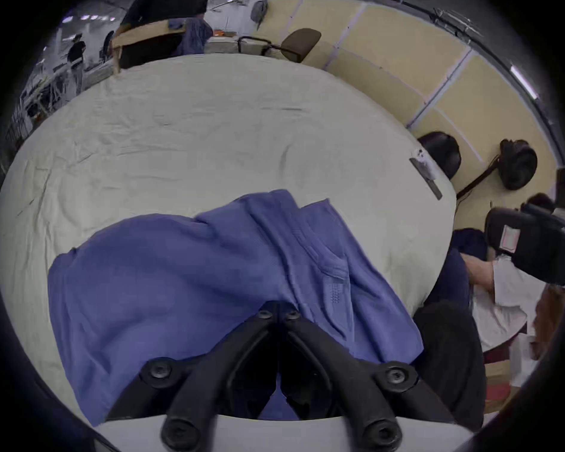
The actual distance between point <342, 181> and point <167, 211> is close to 0.220 m.
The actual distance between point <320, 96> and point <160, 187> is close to 0.489 m.
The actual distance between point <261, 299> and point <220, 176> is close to 0.130 m.
